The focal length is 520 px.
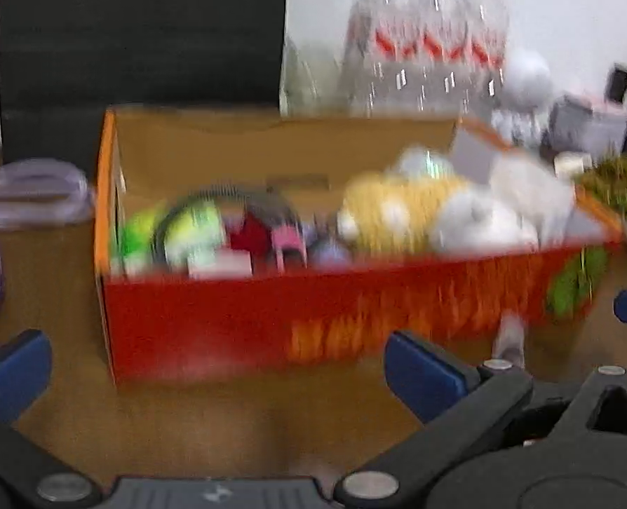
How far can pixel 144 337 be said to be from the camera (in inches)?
9.05

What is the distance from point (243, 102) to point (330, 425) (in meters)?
0.310

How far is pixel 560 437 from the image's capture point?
0.075m

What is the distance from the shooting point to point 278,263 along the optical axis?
0.293 meters

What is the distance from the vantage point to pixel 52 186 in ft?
1.313

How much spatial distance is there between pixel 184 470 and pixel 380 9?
48.3 cm

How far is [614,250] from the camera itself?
1.038ft

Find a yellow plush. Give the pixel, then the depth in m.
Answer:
(390,213), 0.351 m

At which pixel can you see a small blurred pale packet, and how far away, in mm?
[510,336], 306 mm

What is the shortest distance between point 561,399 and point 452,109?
1.873 feet

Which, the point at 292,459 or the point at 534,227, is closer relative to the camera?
the point at 292,459

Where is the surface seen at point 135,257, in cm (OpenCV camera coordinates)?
(-10.6, 0.3, 30.4)

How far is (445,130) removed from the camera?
0.491 m

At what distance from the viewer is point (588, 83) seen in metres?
0.705

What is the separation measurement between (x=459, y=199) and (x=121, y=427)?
9.36 inches

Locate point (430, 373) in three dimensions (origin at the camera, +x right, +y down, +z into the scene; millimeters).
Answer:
(28, 28, 119)

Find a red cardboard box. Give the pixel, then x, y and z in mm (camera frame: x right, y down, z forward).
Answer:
(313, 325), at (1, 35, 257)

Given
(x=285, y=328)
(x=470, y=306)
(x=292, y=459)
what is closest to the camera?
(x=292, y=459)

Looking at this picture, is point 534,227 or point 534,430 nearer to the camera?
point 534,430

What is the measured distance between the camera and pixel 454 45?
548mm
